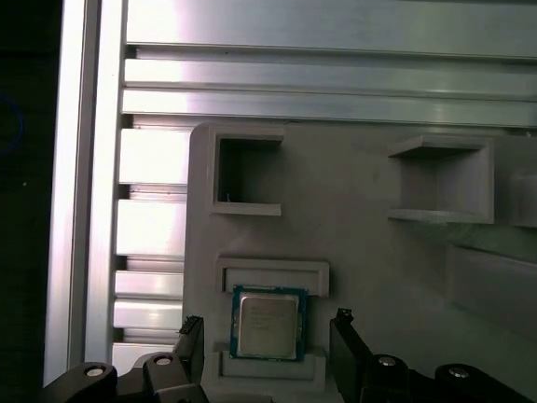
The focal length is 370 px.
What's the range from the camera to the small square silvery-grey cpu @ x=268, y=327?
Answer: approx. 18.5cm
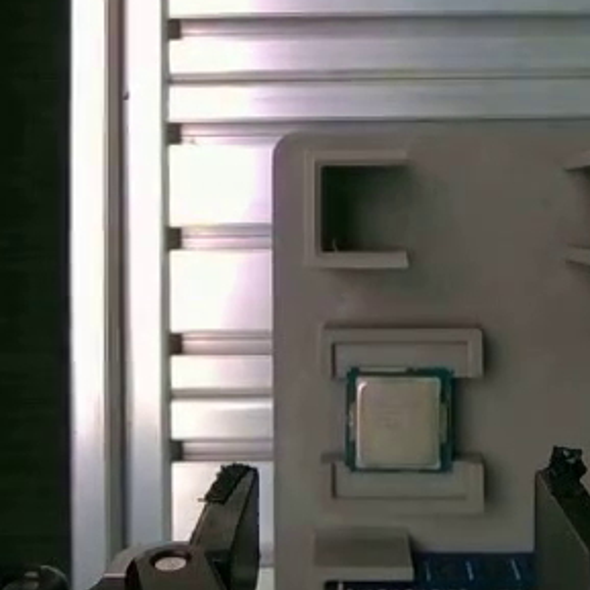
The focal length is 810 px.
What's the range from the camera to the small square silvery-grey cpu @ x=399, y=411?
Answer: approx. 28.5cm
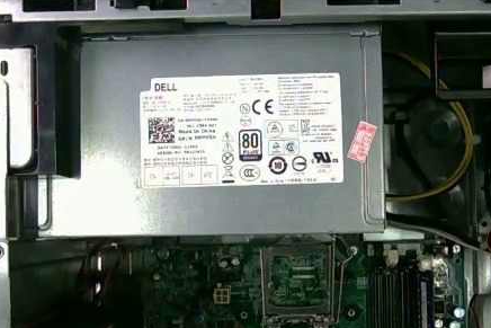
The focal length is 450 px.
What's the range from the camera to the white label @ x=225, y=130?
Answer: approx. 17.2cm
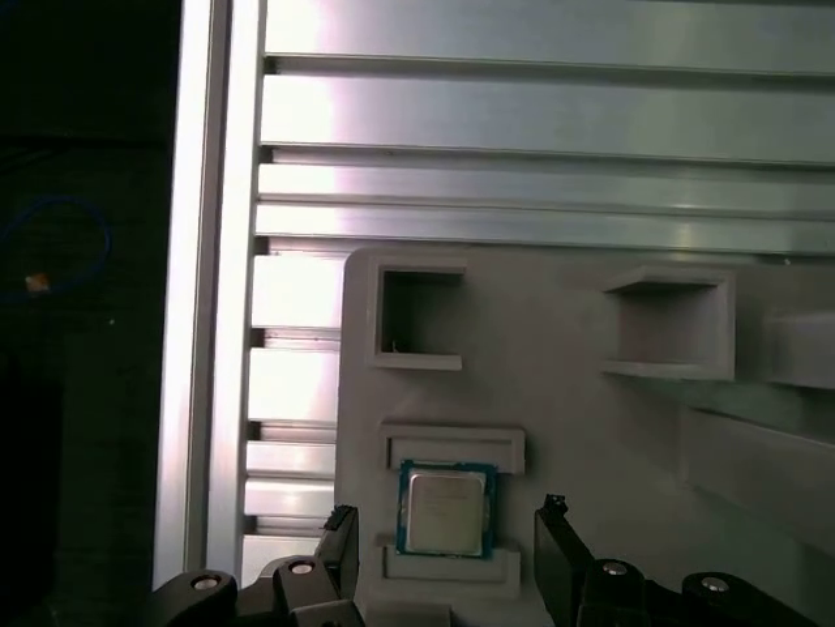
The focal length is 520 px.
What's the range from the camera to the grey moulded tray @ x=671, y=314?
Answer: approx. 20.7cm
